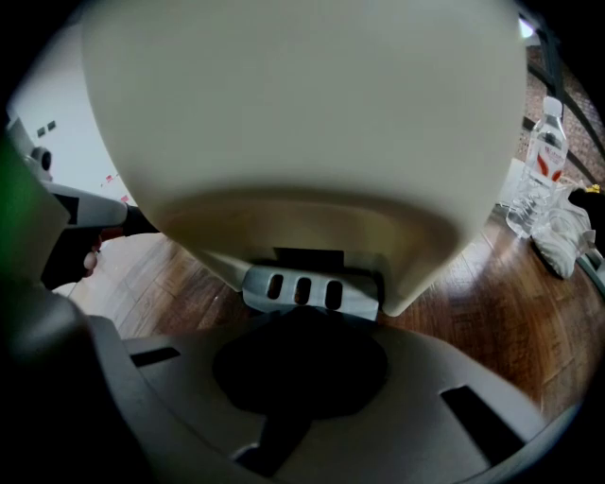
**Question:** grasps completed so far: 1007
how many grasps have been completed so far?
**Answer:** 1007 grasps have been completed so far.

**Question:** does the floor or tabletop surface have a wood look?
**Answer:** yes, it's brown wood grain

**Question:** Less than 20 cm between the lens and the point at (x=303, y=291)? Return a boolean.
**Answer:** true

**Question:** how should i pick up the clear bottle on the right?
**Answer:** grip it gently around the middle so the thin plastic doesn't get crushed.

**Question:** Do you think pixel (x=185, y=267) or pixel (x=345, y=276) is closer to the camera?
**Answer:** pixel (x=345, y=276)

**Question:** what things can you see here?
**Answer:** there's a big off-white rounded object, a metal piece with three slots, a clear plastic bottle with a white cap, some whitish crumpled material, dark cables and a brown wood-look surface.

